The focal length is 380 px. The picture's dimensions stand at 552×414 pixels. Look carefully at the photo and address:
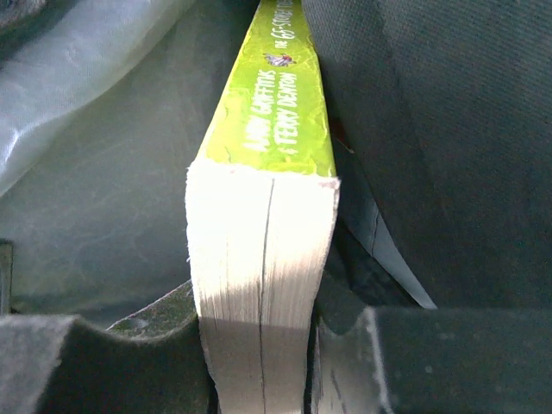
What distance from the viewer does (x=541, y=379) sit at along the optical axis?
1.16 inches

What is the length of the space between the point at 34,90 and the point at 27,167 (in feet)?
0.116

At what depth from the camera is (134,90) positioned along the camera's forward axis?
0.174 m

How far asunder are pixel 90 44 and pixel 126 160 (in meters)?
0.064

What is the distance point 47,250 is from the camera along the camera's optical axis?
0.189 m

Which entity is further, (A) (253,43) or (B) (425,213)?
(B) (425,213)

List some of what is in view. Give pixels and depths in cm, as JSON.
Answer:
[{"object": "green book", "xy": [276, 122], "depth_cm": 7.6}]

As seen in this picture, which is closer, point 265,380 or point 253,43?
point 265,380

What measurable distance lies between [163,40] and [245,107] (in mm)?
109

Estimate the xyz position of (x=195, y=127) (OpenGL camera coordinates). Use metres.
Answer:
(-0.041, 0.041, -0.194)

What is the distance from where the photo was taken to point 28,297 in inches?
7.65

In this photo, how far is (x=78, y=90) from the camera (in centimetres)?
14.0

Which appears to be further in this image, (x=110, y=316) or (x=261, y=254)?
(x=110, y=316)

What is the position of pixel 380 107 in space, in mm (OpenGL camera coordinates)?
(40, 37, -140)

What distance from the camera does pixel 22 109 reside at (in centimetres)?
13.8

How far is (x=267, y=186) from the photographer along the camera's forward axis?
0.196 ft

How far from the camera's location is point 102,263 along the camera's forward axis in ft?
0.677

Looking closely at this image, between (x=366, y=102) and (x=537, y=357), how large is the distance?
0.122 m
